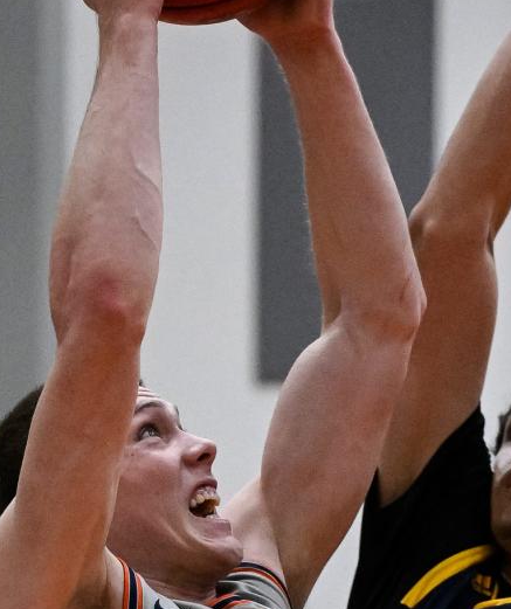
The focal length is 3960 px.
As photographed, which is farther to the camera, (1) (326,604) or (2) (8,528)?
(1) (326,604)

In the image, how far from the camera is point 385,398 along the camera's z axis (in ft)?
18.1

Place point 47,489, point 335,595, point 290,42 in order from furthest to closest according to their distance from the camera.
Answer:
point 335,595 → point 290,42 → point 47,489

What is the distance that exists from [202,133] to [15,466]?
8657 mm

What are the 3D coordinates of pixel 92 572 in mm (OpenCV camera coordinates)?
(-184, 303, 4476)

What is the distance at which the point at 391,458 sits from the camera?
6289 mm

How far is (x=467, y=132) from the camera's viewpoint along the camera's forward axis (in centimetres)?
624

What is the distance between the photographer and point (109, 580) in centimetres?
460

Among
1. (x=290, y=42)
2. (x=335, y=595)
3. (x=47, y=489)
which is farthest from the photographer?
(x=335, y=595)

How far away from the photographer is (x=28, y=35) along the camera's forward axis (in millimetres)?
13367

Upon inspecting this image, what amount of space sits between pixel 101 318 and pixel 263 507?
1226 mm

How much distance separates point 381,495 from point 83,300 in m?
2.03

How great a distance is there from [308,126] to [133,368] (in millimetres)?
1166

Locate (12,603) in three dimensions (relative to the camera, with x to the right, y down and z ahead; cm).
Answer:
(-27, 33, 435)

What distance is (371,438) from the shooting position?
18.0 feet

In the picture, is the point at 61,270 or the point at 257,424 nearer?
the point at 61,270

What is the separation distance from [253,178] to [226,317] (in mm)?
494

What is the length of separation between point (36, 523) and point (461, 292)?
2.02 meters

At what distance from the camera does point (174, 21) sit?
17.4ft

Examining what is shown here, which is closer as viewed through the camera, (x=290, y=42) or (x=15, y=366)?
(x=290, y=42)

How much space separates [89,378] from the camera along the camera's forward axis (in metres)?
4.30

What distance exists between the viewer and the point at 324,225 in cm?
554

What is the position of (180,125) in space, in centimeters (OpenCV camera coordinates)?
(-26, -62, 1370)
